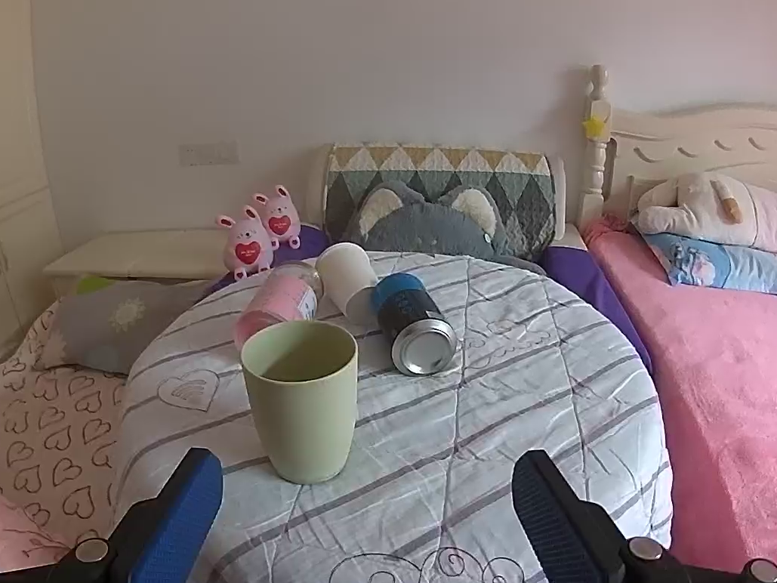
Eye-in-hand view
The pink jar at (291, 291) is fixed in place; which horizontal direction should the blue-and-silver can at (421, 338) be shifted to reach it? -> Left
in terms of distance from the camera, is the pale green cup at (300, 365) farther or closer than the white cup at (346, 270)? -> Closer
Please say whether the blue-and-silver can at (421, 338) appears left or right of the pale green cup at (300, 365) in the photo. -> Right
Is the white cup at (346, 270) under 140 mm wide? -> Yes
The blue-and-silver can at (421, 338) narrower than 71 mm? -> Yes
Toward the white cup at (346, 270), does the pale green cup at (300, 365) need to move up or down in the image? -> Up
